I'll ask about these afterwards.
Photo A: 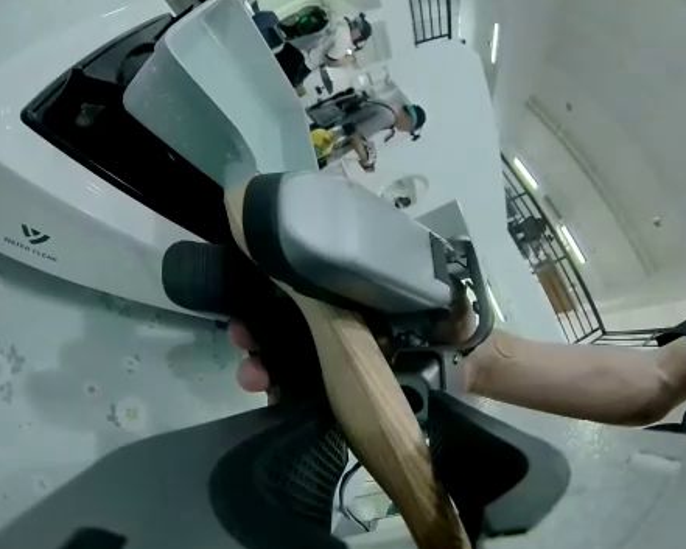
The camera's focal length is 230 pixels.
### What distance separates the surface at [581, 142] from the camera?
approx. 338 cm

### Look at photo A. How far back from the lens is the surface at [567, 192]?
approx. 443 cm

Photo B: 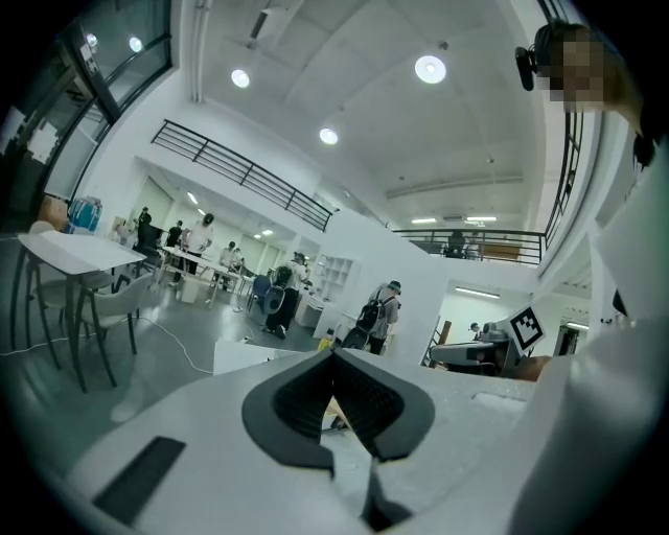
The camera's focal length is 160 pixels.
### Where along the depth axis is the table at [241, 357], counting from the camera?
approx. 55 cm

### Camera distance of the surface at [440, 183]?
approx. 496 cm

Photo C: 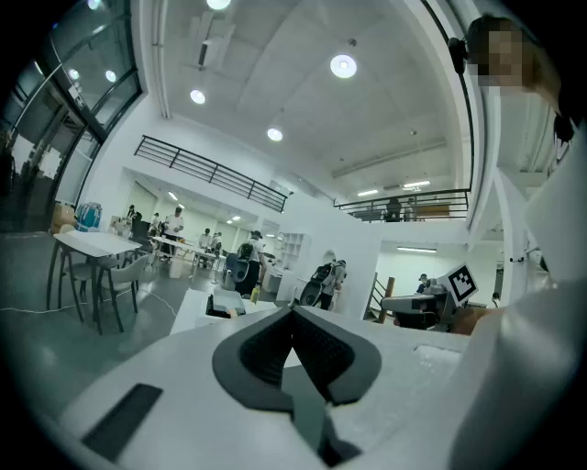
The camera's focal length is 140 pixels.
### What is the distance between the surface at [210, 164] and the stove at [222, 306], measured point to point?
approx. 557 cm

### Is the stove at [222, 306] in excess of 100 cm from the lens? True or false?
false

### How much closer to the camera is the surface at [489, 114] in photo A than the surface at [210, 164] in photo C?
199 cm

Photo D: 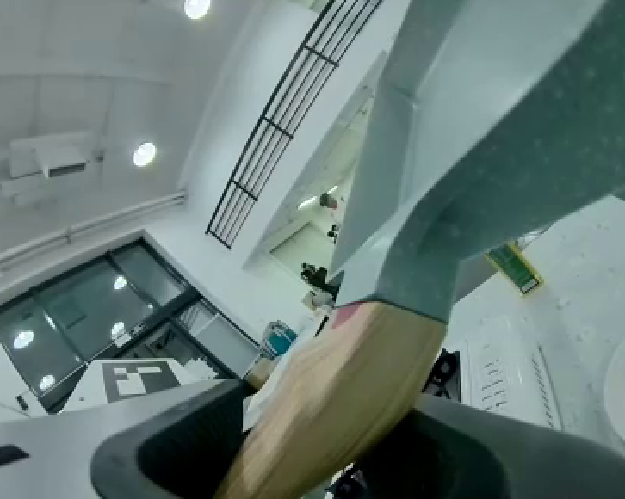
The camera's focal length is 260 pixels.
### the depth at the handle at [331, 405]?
approx. 14 cm

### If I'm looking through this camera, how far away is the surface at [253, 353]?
approx. 520 cm

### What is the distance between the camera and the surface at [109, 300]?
approx. 417 cm

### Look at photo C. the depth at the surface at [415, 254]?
approx. 344 cm

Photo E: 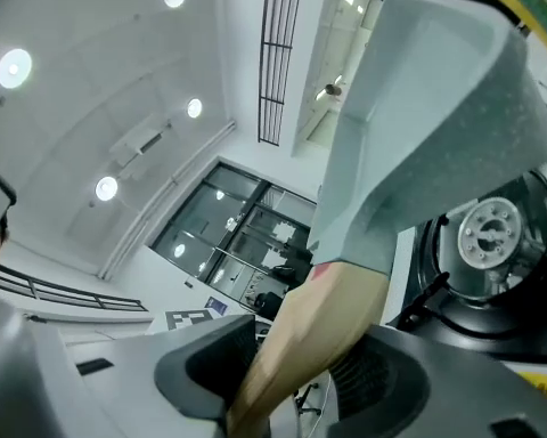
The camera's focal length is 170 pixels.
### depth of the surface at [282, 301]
approx. 315 cm

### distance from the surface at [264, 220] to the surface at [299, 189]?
approx. 143 cm

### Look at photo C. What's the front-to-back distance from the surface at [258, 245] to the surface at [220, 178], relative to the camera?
approx. 157 cm

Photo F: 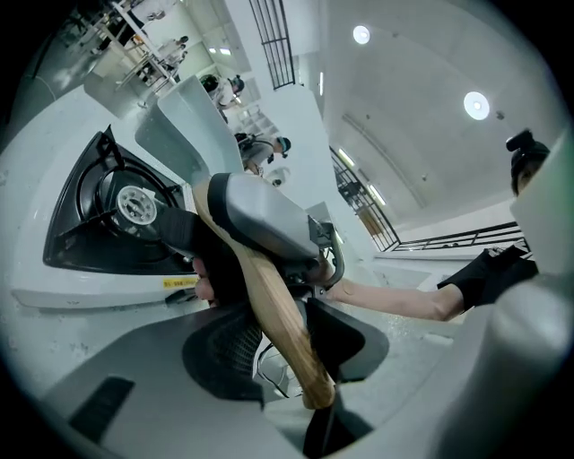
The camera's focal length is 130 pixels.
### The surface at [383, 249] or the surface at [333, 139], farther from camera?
the surface at [333, 139]

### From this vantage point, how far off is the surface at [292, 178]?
approx. 262 cm

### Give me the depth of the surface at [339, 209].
approx. 416 cm

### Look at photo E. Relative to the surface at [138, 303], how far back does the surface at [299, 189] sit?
approx. 187 cm

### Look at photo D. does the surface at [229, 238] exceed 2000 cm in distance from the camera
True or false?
false

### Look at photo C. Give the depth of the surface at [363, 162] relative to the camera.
approx. 560 cm

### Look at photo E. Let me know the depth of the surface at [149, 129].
approx. 360 cm

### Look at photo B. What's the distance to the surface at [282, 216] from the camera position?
approx. 462 cm

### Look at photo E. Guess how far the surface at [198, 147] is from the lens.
approx. 569 cm

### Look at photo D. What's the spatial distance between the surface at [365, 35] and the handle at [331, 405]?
approx. 503 cm

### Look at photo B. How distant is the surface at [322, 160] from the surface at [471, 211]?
approx. 636 cm

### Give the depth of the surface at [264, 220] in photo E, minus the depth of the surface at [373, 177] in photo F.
-87 cm

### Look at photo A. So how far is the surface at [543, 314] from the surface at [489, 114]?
approx. 323 cm

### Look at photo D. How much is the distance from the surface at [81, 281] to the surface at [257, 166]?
approx. 432 cm

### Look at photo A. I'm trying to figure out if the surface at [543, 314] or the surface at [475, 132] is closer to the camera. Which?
the surface at [475, 132]

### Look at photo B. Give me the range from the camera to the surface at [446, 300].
approx. 396 cm

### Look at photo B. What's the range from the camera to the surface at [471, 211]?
approx. 510 cm

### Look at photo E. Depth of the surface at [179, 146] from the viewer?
approx. 526 cm

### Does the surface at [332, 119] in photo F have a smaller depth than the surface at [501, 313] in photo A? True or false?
false

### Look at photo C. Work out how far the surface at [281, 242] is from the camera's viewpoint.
approx. 464 cm

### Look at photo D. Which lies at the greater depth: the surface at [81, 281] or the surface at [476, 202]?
the surface at [81, 281]

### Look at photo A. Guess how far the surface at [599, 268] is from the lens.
approx. 398 cm

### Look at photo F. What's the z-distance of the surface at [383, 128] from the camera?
approx. 393 cm

